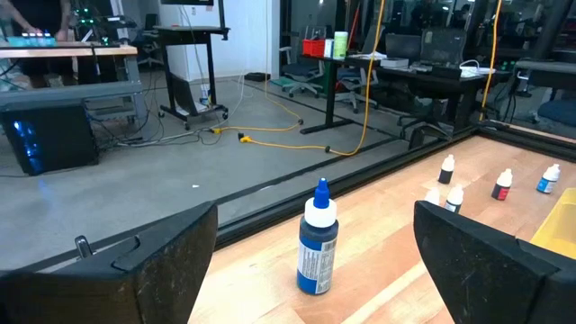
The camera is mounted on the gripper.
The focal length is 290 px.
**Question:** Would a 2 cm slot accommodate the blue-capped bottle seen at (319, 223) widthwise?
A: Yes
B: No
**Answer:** B

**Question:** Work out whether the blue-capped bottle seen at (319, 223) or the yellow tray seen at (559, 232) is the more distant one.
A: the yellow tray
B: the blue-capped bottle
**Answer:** A

